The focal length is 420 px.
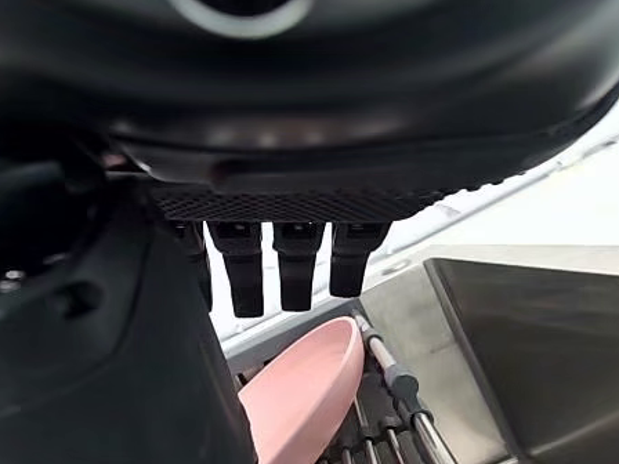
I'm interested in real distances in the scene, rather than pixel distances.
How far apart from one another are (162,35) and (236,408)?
6.7 centimetres

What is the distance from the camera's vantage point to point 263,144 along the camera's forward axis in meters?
0.059

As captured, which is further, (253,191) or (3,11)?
(253,191)

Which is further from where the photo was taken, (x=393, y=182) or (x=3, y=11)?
(x=393, y=182)

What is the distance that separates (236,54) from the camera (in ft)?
0.167

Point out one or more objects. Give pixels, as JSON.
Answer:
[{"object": "plate", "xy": [308, 390]}]

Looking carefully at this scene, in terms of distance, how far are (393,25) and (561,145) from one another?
3.3cm

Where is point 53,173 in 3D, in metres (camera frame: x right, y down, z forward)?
(-0.032, -0.007, 0.052)

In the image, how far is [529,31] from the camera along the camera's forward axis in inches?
2.09

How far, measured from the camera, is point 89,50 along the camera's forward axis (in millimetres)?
48

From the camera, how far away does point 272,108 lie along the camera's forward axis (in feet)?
0.182

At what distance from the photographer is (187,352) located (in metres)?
0.064

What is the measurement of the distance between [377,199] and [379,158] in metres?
0.022

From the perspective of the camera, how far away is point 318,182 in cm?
6.6

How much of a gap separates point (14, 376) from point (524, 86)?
7.3 cm

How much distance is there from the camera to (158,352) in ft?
0.192

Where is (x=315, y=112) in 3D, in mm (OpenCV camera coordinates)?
(1, -16, 57)
